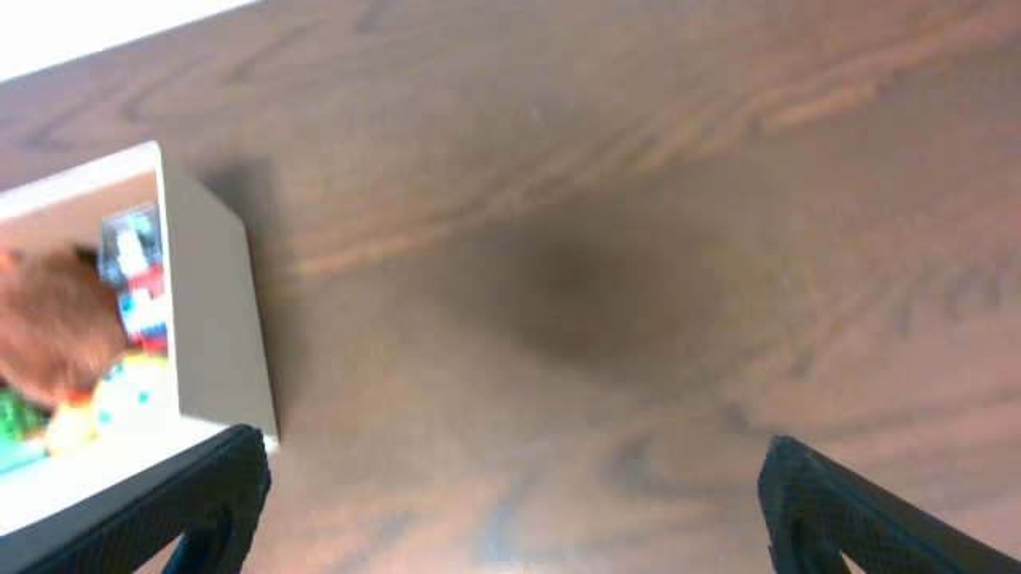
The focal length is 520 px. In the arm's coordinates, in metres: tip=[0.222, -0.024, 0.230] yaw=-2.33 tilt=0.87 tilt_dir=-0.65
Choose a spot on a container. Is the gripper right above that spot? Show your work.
Container: at (216, 303)
Going straight down, the gripper lands at: (557, 508)
Gap right in the picture ≈ -0.207 m
Gap up in the picture ≈ 0.116 m
Picture right, in the arm's axes = (cos(yaw), sin(yaw)) = (cos(-2.33), sin(-2.33)) = (-0.688, -0.725)
Picture up, in the arm's axes = (-sin(yaw), cos(yaw)) = (0.725, -0.688)
Move = gap right × picture right + gap up × picture up = -0.207 × (-0.688, -0.725) + 0.116 × (0.725, -0.688) = (0.227, 0.070) m
Target = tip + move = (0.222, -0.024) + (0.227, 0.070) = (0.449, 0.046) m
Length of the move = √(0.227² + 0.070²) = 0.238 m
Lined up (within 0.02 m)? 0.238 ≥ 0.02, so no
